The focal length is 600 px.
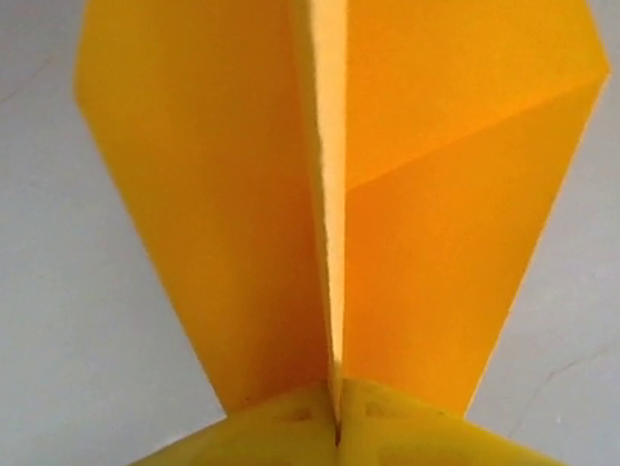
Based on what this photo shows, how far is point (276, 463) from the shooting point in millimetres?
73

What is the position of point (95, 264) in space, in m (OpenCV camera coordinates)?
(-0.049, 0.007, 0.141)

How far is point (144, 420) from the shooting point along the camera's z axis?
150 mm

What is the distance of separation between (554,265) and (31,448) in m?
0.14

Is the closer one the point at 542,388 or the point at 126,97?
the point at 126,97

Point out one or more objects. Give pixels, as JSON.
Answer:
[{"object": "paper plane", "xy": [345, 97]}]

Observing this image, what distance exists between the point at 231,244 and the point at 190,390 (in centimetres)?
7.8

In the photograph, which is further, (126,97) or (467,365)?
(467,365)

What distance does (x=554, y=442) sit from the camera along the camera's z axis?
164 millimetres

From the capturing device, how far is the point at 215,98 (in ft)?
0.25

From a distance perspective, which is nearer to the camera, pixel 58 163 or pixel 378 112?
pixel 378 112

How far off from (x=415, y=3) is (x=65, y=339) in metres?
0.11

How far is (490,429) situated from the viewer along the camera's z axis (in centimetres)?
16.1

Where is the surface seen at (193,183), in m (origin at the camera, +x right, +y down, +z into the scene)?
(-0.015, -0.007, 0.079)

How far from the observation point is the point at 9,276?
139mm

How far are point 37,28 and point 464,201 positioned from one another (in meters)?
0.10

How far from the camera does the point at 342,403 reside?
82 mm

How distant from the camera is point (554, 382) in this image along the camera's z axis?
16.0 cm
